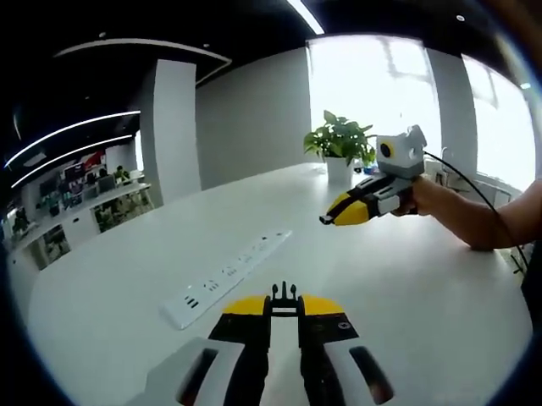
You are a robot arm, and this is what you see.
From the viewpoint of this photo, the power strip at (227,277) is 262 millimeters away.
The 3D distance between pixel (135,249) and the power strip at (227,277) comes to 278 millimeters.
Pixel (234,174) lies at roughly 2812 millimeters from the camera.
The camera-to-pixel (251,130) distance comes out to 2413 millimeters.
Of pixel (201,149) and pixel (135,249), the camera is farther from pixel (201,149).
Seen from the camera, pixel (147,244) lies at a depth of 357 millimeters.
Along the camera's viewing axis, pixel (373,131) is 1799 millimeters out.
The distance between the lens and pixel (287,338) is 160 millimeters.
